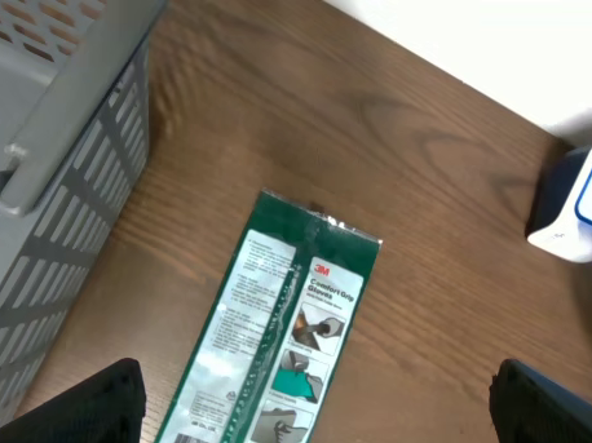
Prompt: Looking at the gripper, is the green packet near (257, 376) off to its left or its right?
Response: Left.

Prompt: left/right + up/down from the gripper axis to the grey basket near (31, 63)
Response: 253 mm left, 44 mm up.

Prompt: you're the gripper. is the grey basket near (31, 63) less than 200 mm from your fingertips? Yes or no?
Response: No.

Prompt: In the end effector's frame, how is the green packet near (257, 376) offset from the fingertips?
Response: 55 mm left, 224 mm down, 225 mm forward.

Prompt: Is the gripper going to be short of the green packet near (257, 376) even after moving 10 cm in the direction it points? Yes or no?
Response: Yes.

